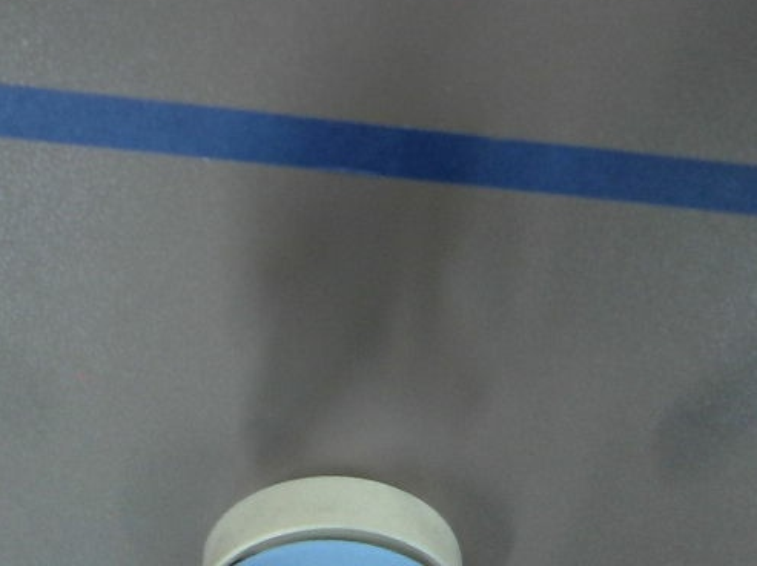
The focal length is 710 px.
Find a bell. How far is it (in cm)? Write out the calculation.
Location: (335, 533)
Edge pixels: (217, 520), (446, 520)
Apparent size = 446 − 217 = 229 px
Physical size ≈ 5.6 cm
Distance = focal length × physical size / apparent size = 710 × 5.6 / 229 = 17.4 cm
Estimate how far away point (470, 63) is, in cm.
12.6
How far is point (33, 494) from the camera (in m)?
0.17
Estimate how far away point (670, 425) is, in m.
0.16
